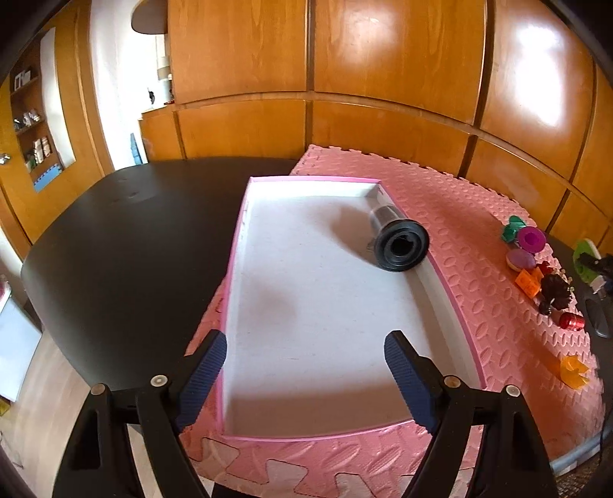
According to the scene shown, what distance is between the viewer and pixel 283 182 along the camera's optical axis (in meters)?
0.303

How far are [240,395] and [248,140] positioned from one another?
566mm

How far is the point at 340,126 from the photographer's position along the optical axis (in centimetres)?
45.3

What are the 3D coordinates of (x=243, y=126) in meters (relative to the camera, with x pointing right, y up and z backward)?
(-0.152, 0.348, -0.496)

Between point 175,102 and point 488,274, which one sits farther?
point 175,102

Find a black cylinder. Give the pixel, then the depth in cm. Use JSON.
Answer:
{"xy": [398, 245], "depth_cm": 22.1}

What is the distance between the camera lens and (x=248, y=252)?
23.9 centimetres

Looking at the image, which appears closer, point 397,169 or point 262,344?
point 262,344

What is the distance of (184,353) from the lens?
0.176 metres

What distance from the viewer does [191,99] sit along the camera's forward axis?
450 mm

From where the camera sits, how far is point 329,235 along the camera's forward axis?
263mm

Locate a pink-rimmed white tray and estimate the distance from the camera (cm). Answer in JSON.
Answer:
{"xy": [450, 308], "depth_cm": 17.5}

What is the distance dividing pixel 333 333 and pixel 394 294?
0.239ft

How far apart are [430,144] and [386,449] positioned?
0.550 metres

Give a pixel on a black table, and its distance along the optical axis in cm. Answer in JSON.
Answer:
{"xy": [126, 238], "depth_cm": 31.2}

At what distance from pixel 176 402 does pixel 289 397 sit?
0.335 ft

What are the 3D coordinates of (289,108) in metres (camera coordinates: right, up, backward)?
(-0.033, 0.357, -0.445)

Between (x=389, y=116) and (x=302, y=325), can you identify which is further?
(x=389, y=116)

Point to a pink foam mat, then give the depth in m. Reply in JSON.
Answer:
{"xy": [479, 215], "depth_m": 0.336}

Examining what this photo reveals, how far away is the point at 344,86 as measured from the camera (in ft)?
1.249

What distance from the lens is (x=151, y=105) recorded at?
0.533m
